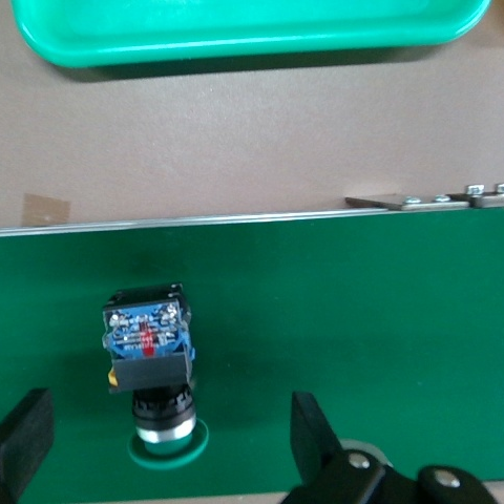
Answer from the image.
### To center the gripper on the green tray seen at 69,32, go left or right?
Going by the photo, left.

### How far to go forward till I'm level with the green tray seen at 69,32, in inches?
Something like 3.4 inches.

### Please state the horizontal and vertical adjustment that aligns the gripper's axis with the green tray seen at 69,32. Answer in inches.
The gripper should go 2.5 inches to the left and 7.0 inches up.

